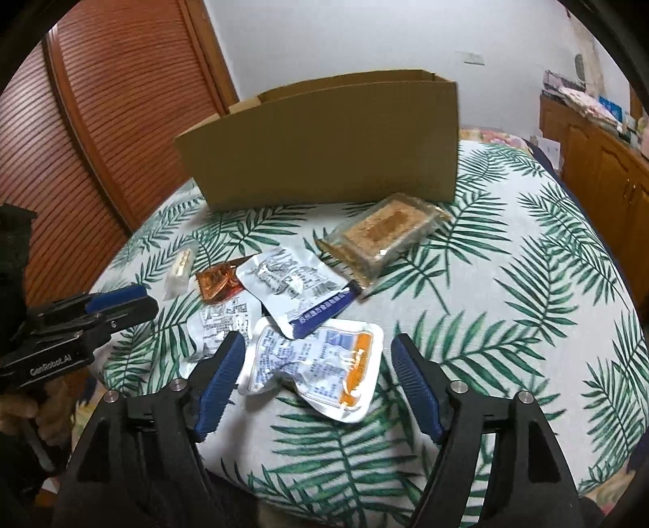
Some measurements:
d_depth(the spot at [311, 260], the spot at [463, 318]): 2.0 inches.
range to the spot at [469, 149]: 11.9 inches.
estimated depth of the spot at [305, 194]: 10.4 inches.
